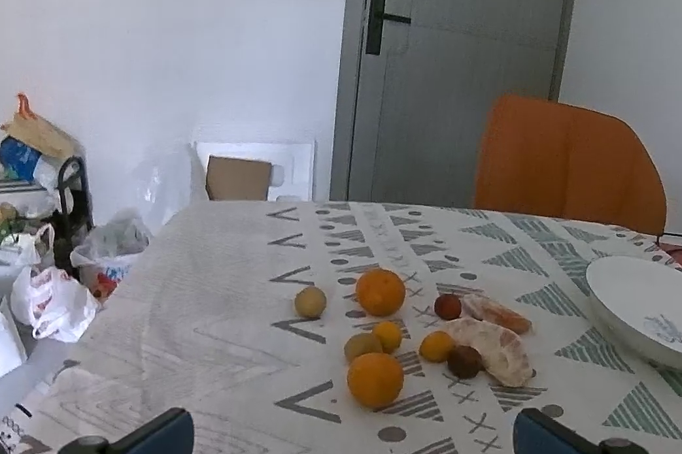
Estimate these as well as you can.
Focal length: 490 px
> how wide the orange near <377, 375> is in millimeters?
Approximately 38 millimetres.
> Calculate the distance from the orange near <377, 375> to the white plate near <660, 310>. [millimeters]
approx 362 millimetres
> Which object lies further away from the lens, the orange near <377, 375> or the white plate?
I think the white plate.
